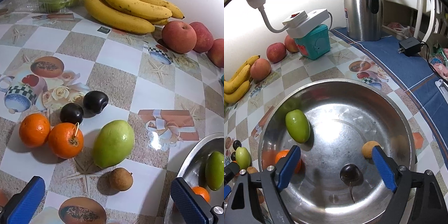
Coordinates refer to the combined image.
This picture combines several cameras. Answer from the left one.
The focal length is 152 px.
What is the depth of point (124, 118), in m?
0.189
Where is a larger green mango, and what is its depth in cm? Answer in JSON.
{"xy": [113, 143], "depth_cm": 14.2}
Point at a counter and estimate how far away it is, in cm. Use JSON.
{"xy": [116, 82], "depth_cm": 20.2}
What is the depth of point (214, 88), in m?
0.247
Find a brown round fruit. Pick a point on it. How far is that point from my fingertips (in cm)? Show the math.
Where the fingertips would meet: pixel (106, 172), depth ~ 13.1 cm
Brown round fruit: pixel (120, 178), depth ~ 14.6 cm
Forward = object depth - fingertip depth = 14.6 - 13.1 = 1.5 cm
Right of the fingertips ~ 1.4 cm
Down from the fingertips ~ 1.1 cm
Distance = sqrt(forward**2 + right**2 + down**2) = sqrt(1.5**2 + 1.4**2 + 1.1**2) = 2.3 cm
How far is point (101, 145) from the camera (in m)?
0.145
